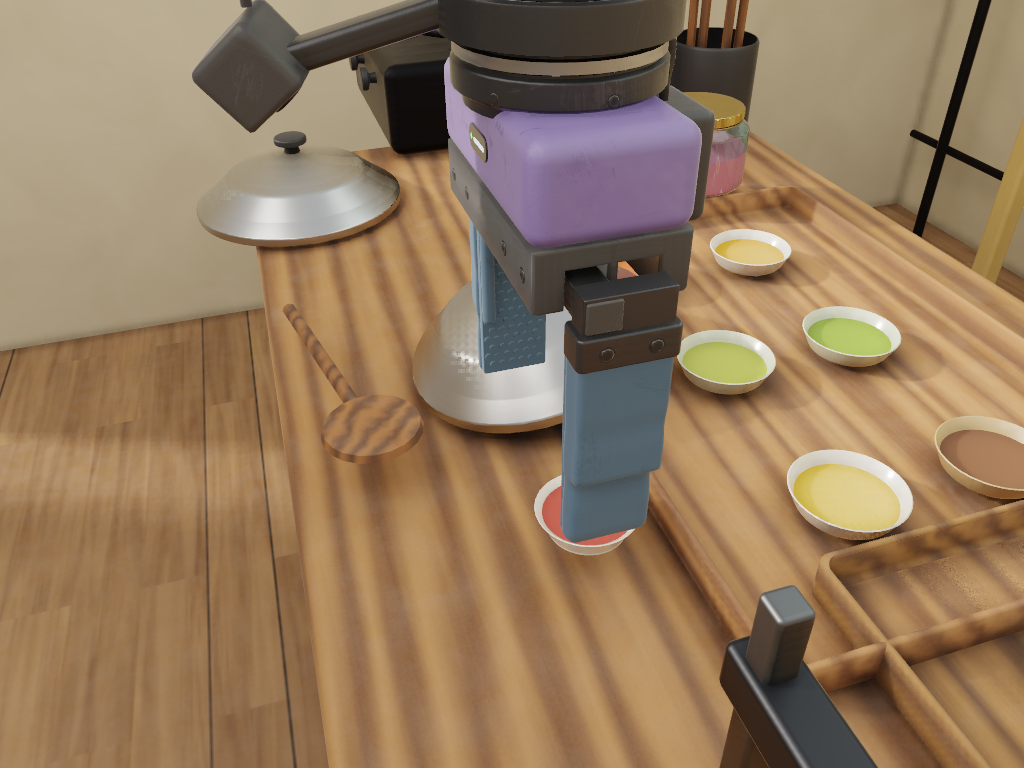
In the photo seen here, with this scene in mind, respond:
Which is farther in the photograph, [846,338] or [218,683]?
[218,683]

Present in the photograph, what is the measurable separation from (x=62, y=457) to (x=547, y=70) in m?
2.289

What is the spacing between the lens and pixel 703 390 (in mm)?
1033

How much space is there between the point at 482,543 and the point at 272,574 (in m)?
1.135

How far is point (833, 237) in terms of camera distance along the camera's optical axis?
1.353 metres

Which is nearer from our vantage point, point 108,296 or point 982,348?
point 982,348

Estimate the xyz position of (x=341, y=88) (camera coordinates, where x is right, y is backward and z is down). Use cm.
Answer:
(-49.8, -244.3, -86.2)

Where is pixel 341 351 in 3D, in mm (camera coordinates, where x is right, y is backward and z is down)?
(-230, -1130, -44)

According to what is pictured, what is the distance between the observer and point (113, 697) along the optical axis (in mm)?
1593

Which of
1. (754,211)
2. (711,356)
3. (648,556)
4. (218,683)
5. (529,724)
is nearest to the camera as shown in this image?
(529,724)

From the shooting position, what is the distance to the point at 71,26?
7.075 feet

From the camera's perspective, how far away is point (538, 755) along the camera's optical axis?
2.163 feet

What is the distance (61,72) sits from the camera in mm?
2208

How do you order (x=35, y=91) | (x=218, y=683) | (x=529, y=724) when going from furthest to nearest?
(x=35, y=91) → (x=218, y=683) → (x=529, y=724)

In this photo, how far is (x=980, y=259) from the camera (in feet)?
8.185

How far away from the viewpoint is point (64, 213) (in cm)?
240.8

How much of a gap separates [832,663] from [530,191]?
0.589 meters

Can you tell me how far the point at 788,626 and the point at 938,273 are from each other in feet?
3.308

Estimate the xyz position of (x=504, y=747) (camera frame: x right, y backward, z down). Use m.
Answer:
(-0.006, -0.665, 0.289)

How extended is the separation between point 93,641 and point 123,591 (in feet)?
0.423

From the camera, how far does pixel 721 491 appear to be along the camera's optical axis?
0.888 meters

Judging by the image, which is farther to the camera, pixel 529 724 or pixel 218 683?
pixel 218 683

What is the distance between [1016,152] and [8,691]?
2.747 m
